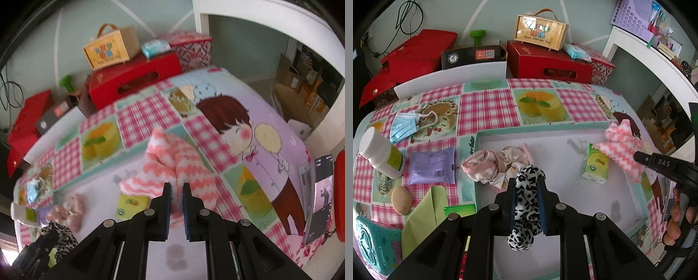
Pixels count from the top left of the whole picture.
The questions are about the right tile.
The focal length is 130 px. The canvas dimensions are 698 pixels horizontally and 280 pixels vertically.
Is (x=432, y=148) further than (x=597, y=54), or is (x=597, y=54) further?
(x=597, y=54)

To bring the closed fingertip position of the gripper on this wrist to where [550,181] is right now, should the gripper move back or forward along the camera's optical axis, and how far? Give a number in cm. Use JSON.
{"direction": "forward", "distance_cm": 7.1}

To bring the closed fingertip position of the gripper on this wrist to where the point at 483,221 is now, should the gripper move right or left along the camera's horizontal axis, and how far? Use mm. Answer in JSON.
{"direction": "left", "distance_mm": 24}

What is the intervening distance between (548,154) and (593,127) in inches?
4.98

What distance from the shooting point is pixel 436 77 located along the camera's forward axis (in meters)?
0.292

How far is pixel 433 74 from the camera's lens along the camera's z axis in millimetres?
282

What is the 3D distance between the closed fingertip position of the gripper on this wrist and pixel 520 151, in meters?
0.077

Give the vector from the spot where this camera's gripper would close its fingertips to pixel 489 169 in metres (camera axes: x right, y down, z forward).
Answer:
(-0.045, -0.008, 0.033)

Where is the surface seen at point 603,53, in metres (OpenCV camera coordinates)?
(0.465, -0.563, 0.525)

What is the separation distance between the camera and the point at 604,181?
0.632 ft

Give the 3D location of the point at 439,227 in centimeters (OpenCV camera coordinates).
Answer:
(-5.0, 4.7, 5.5)

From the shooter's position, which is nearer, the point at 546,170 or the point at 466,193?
the point at 466,193

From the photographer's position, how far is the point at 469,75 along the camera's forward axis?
32.6 centimetres

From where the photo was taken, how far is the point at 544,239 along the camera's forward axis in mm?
154

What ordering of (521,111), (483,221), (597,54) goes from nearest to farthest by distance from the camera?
(483,221), (521,111), (597,54)

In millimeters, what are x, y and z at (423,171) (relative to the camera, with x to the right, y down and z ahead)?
(-165, 38, 167)

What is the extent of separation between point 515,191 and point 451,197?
124 mm

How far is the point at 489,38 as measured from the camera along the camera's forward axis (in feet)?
1.487

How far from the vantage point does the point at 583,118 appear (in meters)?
0.293

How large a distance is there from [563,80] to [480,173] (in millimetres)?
462

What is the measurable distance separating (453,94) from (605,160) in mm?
361

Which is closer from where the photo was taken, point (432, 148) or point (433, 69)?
point (432, 148)

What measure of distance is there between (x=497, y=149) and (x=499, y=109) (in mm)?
98

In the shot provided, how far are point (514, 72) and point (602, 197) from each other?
47.3 cm

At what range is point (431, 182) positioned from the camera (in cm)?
16.5

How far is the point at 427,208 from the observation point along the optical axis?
14.6 centimetres

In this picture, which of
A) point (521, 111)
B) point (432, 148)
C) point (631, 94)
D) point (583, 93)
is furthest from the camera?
point (631, 94)
